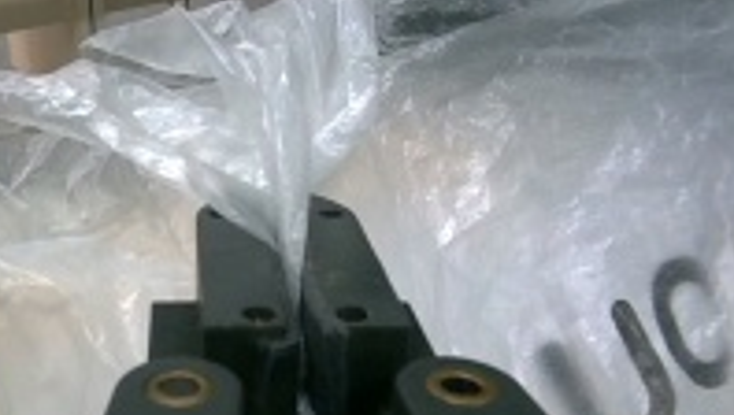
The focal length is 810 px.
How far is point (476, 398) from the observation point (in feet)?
0.241

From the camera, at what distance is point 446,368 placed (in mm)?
78

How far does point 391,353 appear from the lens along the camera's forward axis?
8.2 cm

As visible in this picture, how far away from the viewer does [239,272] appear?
9.3 centimetres

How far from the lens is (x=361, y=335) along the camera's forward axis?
8.0cm
